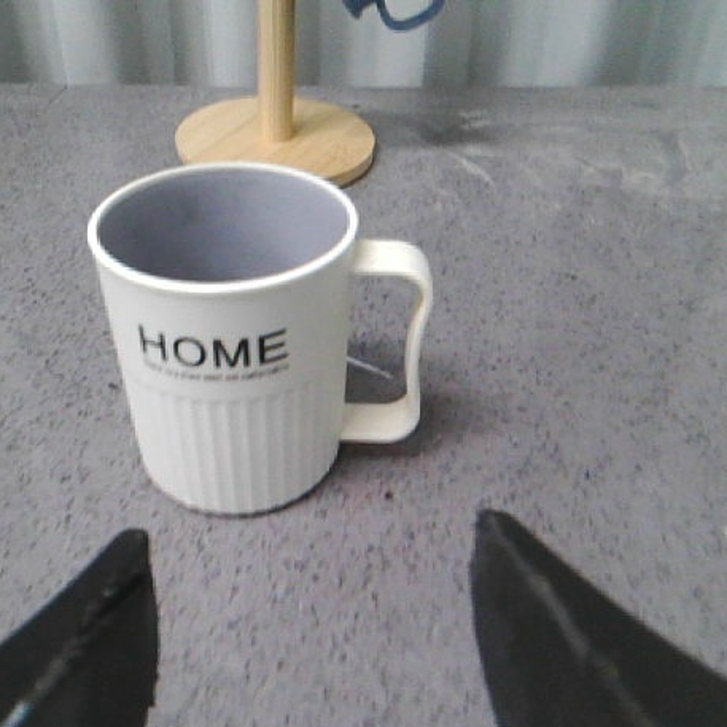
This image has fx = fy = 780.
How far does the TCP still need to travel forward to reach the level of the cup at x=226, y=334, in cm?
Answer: About 11.4 centimetres, forward only.
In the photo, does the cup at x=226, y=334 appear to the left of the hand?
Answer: Yes.
